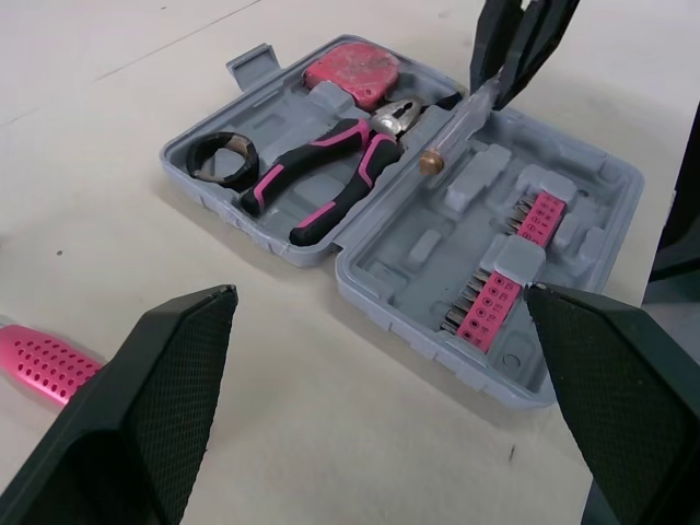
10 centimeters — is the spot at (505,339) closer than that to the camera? no
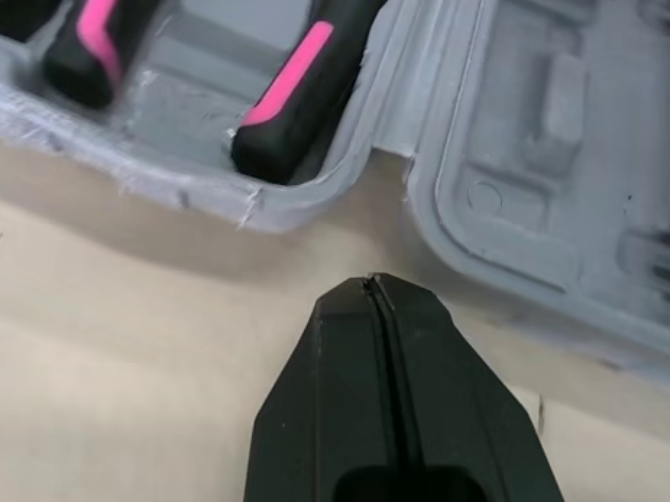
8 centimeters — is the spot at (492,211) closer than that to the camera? no
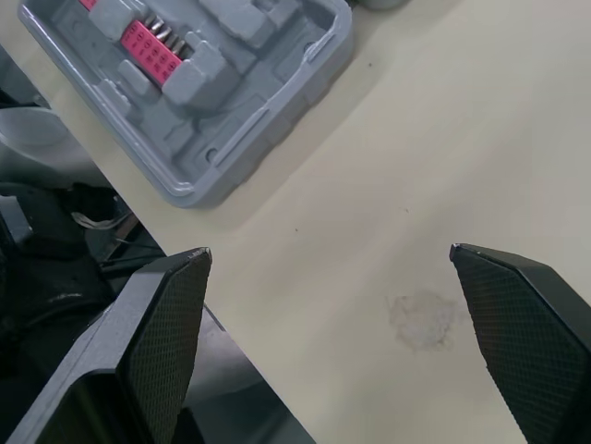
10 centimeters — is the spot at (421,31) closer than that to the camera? no
